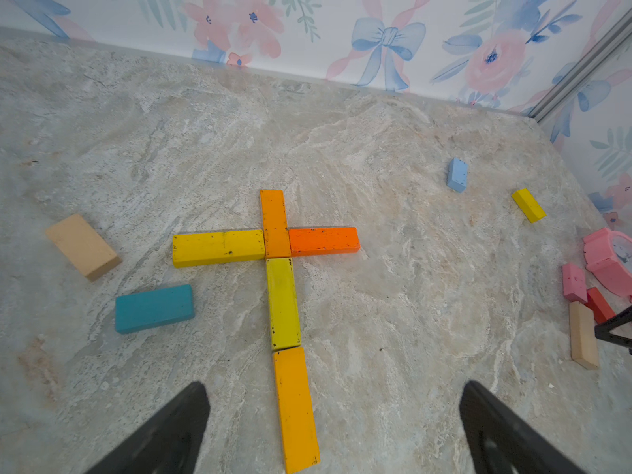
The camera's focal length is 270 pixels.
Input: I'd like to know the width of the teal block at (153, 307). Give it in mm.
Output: About 31 mm, judging by the image.
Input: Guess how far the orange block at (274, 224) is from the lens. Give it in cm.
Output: 31.1 cm.
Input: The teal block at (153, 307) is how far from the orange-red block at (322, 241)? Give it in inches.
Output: Around 7.0 in, point to point.
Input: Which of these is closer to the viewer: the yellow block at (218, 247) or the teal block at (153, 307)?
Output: The teal block is closer to the camera.
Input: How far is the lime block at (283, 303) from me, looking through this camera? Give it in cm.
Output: It's 27.4 cm away.
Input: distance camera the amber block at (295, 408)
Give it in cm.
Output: 23.7 cm.
